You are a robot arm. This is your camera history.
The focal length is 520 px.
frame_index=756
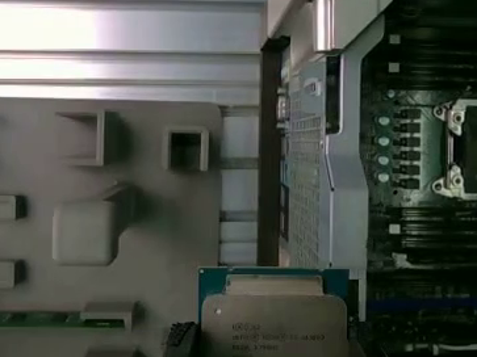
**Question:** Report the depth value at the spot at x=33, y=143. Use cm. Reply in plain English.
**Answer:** It's 37.8 centimetres away.

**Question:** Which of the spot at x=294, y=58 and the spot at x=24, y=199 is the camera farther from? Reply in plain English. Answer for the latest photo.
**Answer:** The spot at x=24, y=199 is the farther one.

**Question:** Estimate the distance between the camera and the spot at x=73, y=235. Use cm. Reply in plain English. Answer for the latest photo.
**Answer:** 24.7 centimetres or so.

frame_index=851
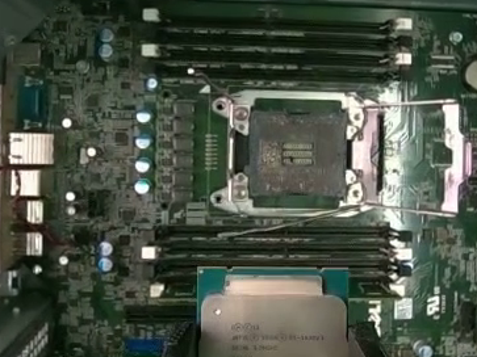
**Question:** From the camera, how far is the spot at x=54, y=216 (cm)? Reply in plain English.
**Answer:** The depth is 30.8 centimetres.

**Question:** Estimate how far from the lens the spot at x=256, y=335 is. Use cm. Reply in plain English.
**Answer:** 15.5 centimetres or so.

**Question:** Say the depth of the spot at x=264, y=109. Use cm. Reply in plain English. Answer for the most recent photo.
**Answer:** It's about 31.2 centimetres away.

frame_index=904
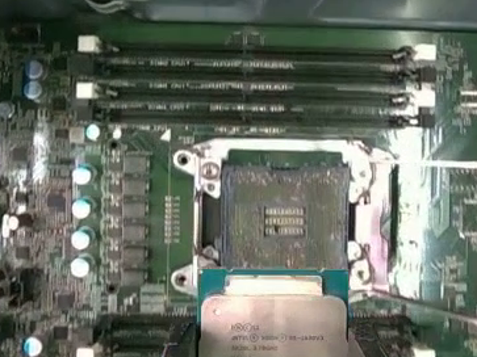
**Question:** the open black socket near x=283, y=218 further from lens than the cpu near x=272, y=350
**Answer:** yes

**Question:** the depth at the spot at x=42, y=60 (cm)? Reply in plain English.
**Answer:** It's roughly 23.6 centimetres from the lens.

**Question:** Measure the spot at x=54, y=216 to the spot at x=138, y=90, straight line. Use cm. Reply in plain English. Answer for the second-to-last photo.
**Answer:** Roughly 8.9 centimetres.

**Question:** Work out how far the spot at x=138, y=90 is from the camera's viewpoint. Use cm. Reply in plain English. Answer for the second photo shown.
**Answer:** I'd estimate 30.7 centimetres.

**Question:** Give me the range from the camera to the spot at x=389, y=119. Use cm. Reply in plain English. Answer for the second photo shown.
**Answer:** It's about 31.9 centimetres away.

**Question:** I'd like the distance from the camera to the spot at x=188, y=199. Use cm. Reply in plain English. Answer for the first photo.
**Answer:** Depth: 39.0 centimetres.

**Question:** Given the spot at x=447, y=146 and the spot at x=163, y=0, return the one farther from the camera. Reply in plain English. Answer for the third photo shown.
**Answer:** The spot at x=447, y=146 is further away.

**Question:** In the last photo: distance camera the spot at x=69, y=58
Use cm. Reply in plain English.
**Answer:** Depth: 23.7 centimetres.

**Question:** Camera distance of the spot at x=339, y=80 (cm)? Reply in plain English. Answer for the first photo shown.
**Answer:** 24.3 centimetres from the camera.

